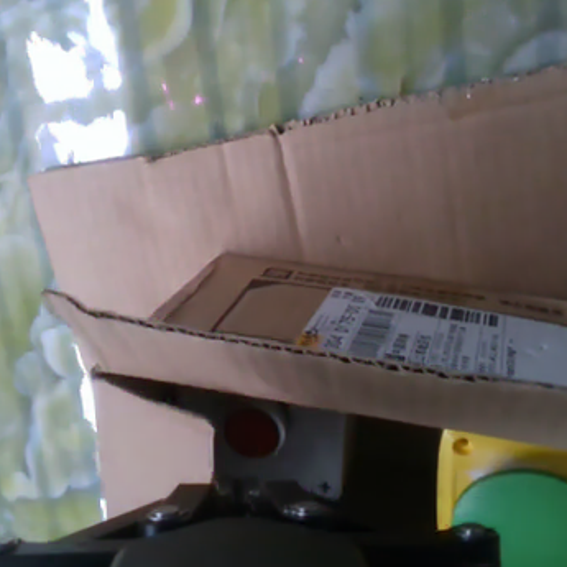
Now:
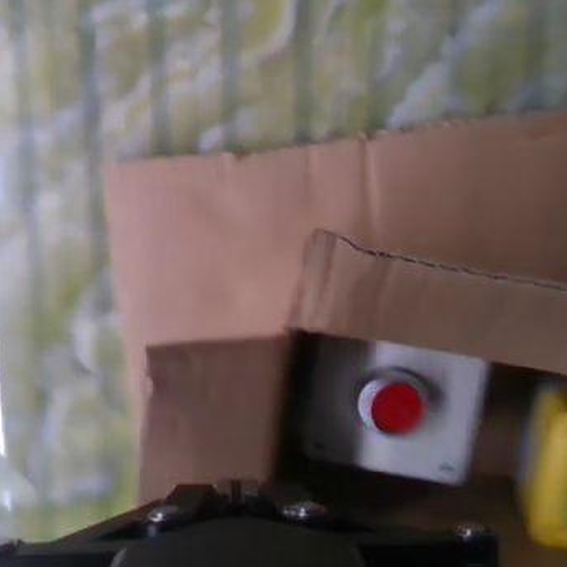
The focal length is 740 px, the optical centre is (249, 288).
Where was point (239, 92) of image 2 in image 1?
[148, 91]
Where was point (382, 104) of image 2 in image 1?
[292, 92]
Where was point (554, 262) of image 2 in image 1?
[494, 251]
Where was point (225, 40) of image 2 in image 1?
[127, 37]
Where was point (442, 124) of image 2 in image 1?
[357, 108]
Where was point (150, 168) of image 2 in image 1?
[71, 176]
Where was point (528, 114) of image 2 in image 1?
[450, 89]
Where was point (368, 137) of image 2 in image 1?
[280, 130]
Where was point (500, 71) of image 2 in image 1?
[415, 43]
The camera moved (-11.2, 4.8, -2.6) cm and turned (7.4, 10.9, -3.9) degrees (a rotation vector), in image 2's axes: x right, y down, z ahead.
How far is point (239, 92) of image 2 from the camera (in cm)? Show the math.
Same point in image 1: (148, 91)
Lens distortion: small
Corrected for the turn = (148, 91) rotated by (-7.4, -10.9, 3.9) degrees = (15, 173)
Parallax in x = 15 - 239 = -224 px
Pixels from centre = 15 - 249 = -234 px
Depth = (focal length * move right - pixels from centre * move ahead) / parallax = (740 * (-11.2) - (-234) * (-2.6)) / (-224) = (-8288 - 608.4) / (-224) = -8896.4 / (-224) = 39.7 cm
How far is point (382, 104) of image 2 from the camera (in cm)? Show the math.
Same point in image 1: (292, 92)
Lens distortion: small
Corrected for the turn = (292, 92) rotated by (-7.4, -10.9, 3.9) degrees = (161, 189)
Parallax in x = 161 - 382 = -221 px
Pixels from centre = 161 - 249 = -88 px
Depth = (focal length * move right - pixels from centre * move ahead) / parallax = (740 * (-11.2) - (-88) * (-2.6)) / (-221) = (-8288 - 228.8) / (-221) = -8516.8 / (-221) = 38.5 cm
